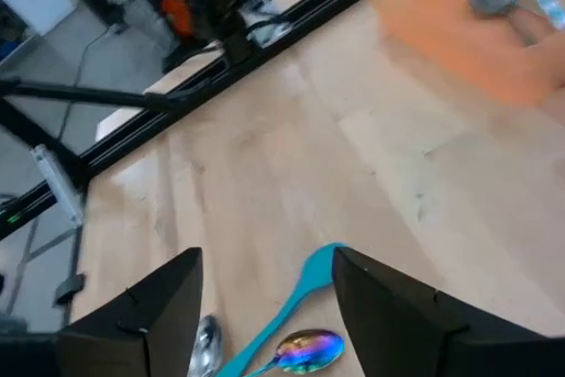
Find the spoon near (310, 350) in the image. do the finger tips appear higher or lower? The finger tips are higher in the image.
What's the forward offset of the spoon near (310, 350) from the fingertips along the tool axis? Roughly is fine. It's 0.12 metres.
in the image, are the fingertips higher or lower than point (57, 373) In the image, the fingertips appear higher than point (57, 373).
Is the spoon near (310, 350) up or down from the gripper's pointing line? It's down in the gripper's frame.
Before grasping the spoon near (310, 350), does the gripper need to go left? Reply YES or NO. NO.
